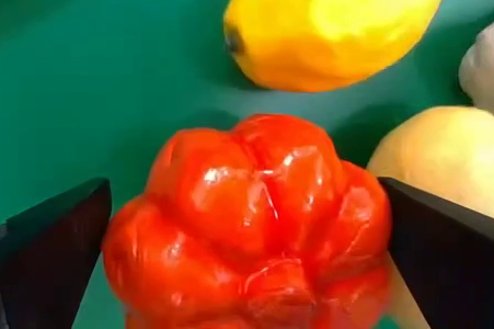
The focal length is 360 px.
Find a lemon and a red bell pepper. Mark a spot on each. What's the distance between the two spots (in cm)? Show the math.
Lemon: pixel (337, 4), depth ~ 7.9 cm
Red bell pepper: pixel (245, 214), depth ~ 6.7 cm
Difference in the image plane ~ 4.9 cm
Depth difference = 7.9 - 6.7 = 1.2 cm
Total distance = sqrt(difference in the image plane**2 + depth difference**2) = sqrt(4.9**2 + 1.2**2) = 5.0 cm
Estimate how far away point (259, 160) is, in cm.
7.1
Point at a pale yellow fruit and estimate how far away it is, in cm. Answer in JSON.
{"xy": [458, 170], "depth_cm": 9.3}
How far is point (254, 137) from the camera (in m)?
0.07
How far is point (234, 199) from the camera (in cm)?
6.7
